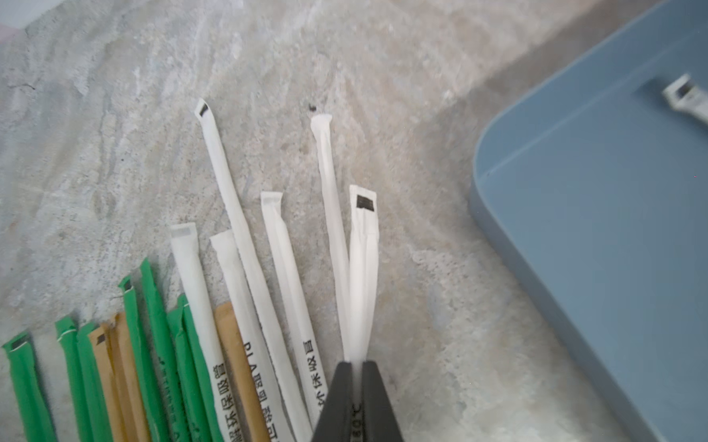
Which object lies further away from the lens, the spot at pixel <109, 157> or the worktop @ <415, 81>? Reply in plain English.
The spot at pixel <109, 157> is the more distant one.
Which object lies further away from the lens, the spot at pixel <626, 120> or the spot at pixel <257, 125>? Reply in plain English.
The spot at pixel <257, 125> is the more distant one.
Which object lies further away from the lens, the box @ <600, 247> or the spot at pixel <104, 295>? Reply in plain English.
The spot at pixel <104, 295> is the more distant one.
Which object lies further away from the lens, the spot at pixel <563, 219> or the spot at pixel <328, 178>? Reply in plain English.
The spot at pixel <328, 178> is the more distant one.
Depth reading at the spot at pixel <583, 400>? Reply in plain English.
About 10.9 centimeters from the camera.
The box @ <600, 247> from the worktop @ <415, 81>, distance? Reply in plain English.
Roughly 11.9 centimeters.
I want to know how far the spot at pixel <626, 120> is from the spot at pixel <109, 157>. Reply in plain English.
About 30.8 centimeters apart.
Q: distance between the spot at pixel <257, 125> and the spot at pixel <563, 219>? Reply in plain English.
Approximately 17.4 centimeters.
